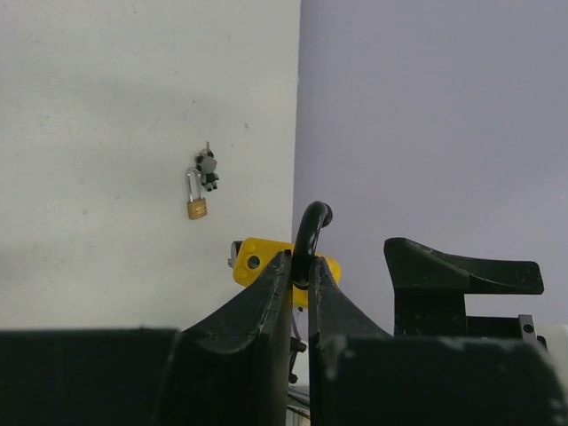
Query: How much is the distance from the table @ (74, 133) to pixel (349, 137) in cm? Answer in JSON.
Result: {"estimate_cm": 55.3}
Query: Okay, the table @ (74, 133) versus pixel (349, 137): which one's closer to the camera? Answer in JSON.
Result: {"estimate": "table @ (74, 133)"}
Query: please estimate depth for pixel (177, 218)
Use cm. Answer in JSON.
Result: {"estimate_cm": 55.5}
